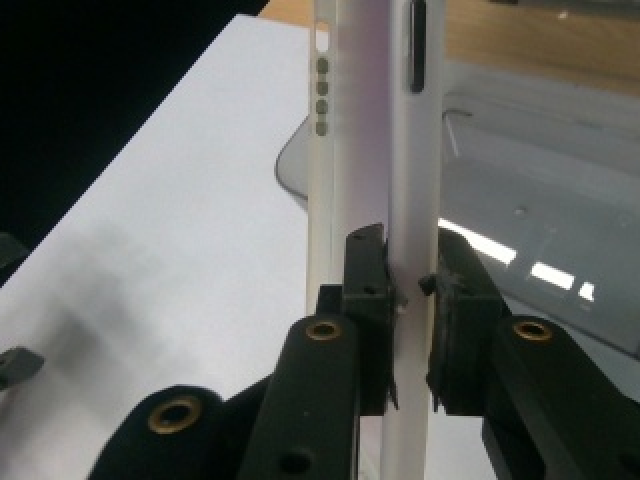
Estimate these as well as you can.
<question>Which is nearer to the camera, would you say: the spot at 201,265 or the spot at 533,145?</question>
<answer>The spot at 533,145.</answer>
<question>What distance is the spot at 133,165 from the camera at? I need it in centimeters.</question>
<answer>Approximately 48.1 centimeters.</answer>
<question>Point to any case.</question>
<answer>407,201</answer>
